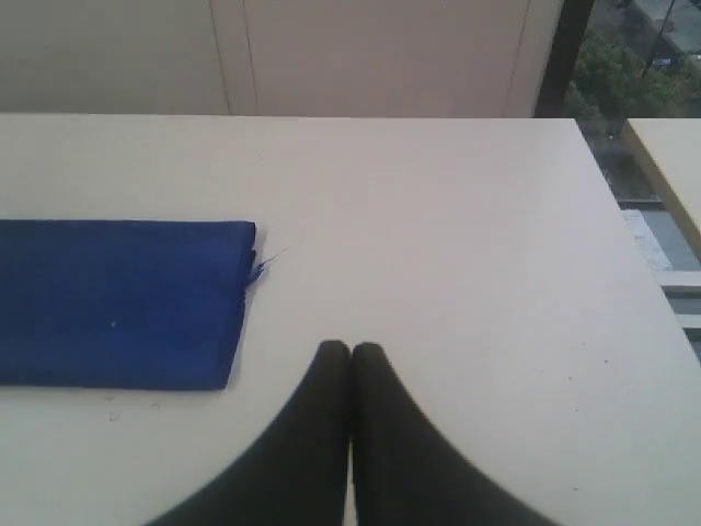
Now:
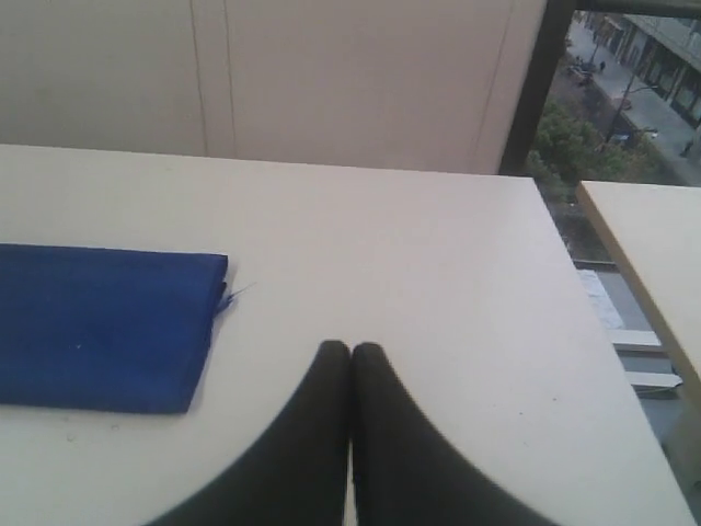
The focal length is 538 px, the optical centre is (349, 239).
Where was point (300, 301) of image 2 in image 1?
[332, 268]
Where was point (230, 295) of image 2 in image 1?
[261, 264]
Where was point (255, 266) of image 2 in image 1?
[284, 232]
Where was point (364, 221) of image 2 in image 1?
[394, 178]
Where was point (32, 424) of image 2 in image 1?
[74, 405]
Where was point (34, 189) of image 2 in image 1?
[57, 160]
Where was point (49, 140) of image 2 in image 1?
[70, 105]
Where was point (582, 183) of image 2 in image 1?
[629, 122]
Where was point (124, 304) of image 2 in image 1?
[155, 278]
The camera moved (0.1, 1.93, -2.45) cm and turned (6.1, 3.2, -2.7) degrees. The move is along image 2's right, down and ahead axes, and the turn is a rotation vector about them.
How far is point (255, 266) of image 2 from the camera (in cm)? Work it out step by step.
Same point in image 1: (284, 232)
Lens distortion: small
Without the rotation = (284, 232) rotated by (-6.1, -3.2, 2.7) degrees = (252, 286)
Parallax in y = 286 - 266 = 20 px
Pixels from centre = 286 - 239 = 47 px
Depth = (focal length * move down - pixels from centre * move ahead) / parallax = (538 * 1.93 - 47 * (-2.45)) / 20 = (1038.34 - (-115.15)) / 20 = 1153.49 / 20 = 57.7 cm
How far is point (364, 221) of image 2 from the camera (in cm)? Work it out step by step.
Same point in image 1: (394, 178)
Lens distortion: small
Without the rotation = (394, 178) rotated by (-6.1, -3.2, 2.7) degrees = (365, 237)
Parallax in y = 237 - 221 = 16 px
Pixels from centre = 237 - 239 = -2 px
Depth = (focal length * move down - pixels from centre * move ahead) / parallax = (538 * 1.93 - (-2) * (-2.45)) / 16 = (1038.34 - 4.9) / 16 = 1033.44 / 16 = 64.6 cm
